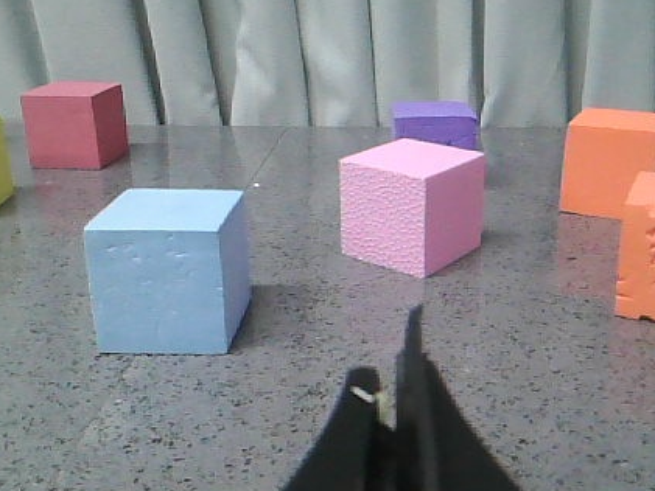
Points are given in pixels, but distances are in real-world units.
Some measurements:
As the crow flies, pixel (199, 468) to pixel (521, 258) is 238 mm.
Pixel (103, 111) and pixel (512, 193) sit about 336 mm from each other.
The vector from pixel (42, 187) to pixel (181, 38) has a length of 231 mm.
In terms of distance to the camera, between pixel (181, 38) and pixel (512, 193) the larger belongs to pixel (181, 38).
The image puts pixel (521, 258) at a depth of 442 mm.
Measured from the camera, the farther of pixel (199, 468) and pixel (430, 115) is pixel (430, 115).
